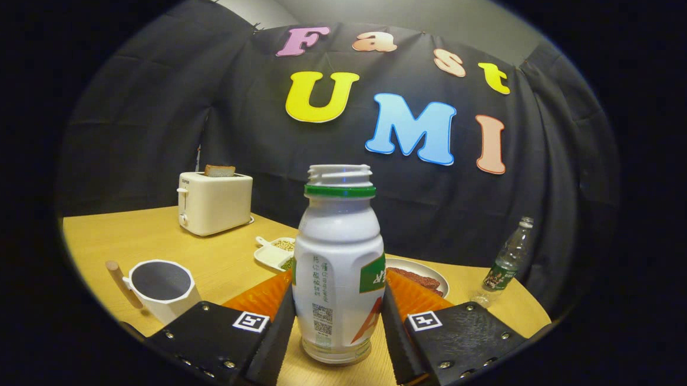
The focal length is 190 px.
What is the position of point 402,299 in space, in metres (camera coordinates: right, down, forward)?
(0.034, 0.070, 0.092)

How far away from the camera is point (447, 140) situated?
56.7 cm

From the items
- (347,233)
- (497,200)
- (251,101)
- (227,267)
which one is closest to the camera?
(347,233)

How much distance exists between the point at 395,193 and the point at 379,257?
1.801ft

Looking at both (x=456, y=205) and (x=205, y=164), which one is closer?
(x=456, y=205)

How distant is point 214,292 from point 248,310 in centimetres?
21.6

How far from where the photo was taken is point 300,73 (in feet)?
2.16

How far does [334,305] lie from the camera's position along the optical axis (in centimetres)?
8.8

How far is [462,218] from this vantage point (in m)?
0.58

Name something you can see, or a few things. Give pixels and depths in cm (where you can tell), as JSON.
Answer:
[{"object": "white juice bottle", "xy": [337, 269], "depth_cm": 8.6}, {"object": "white cup", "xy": [162, 289]}, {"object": "wooden table", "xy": [224, 257], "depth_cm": 32.3}, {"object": "white toaster", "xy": [214, 201], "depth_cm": 39.7}, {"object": "clear plastic bottle", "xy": [508, 263]}]

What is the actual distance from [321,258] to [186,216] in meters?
0.47

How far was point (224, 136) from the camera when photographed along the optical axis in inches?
29.81

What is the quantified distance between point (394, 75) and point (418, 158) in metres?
0.38

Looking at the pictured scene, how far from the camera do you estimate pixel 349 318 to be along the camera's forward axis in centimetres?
9.0

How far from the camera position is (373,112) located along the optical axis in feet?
2.01

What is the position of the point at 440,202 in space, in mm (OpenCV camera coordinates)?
(326, 35, 593)

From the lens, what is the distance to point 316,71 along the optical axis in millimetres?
643

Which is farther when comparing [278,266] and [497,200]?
[497,200]
